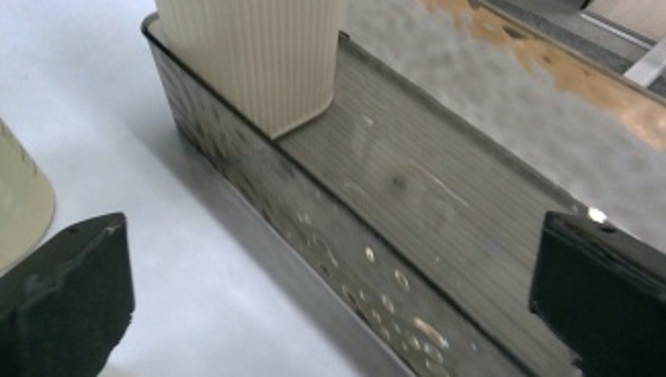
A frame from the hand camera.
camera to the point at (50,132) distance pls
(Unit: inches)
Answer:
approximately 10.8 inches
The point at (167,304) or the point at (152,123): which one is farther away from the camera?
Answer:
the point at (152,123)
Report the depth difference of the point at (74,78) with respect to the point at (367,226). (Unit: inches)
Answer:
approximately 5.6 inches
From where this photo was taken, how far away is the point at (322,31) in inches?
Answer:
approximately 9.4 inches
From the camera, how far is the point at (636,136) in inches?
Answer:
approximately 9.2 inches
